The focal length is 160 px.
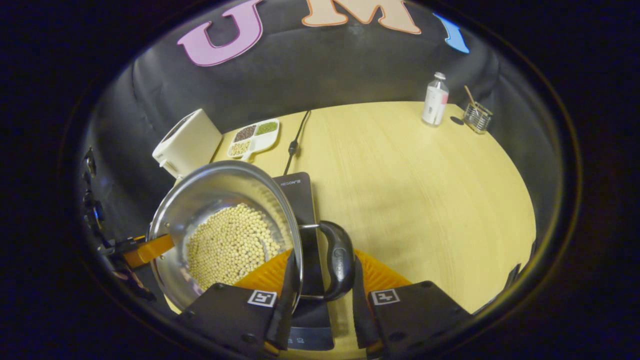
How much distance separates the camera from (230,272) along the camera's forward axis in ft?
0.56

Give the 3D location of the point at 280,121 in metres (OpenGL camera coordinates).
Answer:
(-0.133, 0.233, -0.482)

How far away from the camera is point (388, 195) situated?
0.27 metres

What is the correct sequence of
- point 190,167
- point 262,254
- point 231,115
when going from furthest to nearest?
point 231,115
point 190,167
point 262,254

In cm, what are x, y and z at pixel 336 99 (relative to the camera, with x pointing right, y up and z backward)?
(5.2, 31.7, -46.5)

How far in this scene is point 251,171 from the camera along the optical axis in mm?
170

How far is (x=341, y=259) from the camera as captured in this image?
0.11m

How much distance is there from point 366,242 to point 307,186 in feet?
0.46

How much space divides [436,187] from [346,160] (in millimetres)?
203

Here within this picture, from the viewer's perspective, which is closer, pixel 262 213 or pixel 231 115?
pixel 262 213

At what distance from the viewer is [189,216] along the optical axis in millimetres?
212

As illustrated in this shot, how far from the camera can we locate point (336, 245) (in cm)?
11.4

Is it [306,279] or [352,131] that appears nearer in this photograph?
[306,279]

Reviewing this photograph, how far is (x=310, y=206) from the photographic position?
0.22 m

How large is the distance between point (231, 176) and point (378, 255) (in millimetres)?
252

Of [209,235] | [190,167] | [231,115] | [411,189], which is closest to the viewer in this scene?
[209,235]

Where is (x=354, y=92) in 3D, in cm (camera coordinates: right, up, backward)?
(11.0, 34.1, -43.8)

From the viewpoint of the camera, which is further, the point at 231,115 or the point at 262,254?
the point at 231,115

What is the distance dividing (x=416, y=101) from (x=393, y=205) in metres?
0.51

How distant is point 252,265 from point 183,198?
17.0 cm

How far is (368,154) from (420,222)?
197 mm

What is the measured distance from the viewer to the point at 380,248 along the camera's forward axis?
0.22 metres

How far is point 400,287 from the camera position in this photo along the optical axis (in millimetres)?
64
